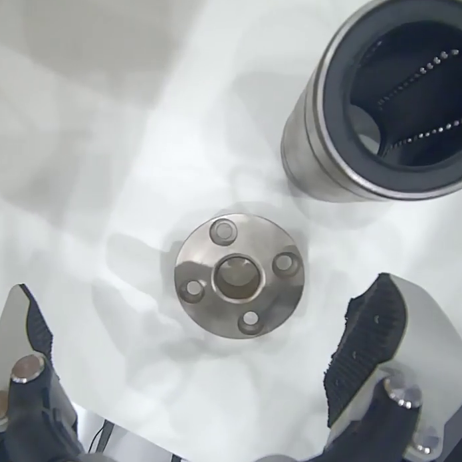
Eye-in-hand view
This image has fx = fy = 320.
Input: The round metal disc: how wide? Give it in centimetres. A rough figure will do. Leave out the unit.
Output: 6
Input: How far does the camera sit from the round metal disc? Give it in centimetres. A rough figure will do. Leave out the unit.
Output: 15
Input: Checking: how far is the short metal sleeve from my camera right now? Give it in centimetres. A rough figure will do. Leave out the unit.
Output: 11
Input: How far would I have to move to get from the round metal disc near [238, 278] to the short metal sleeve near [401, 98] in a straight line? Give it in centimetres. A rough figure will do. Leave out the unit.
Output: 10
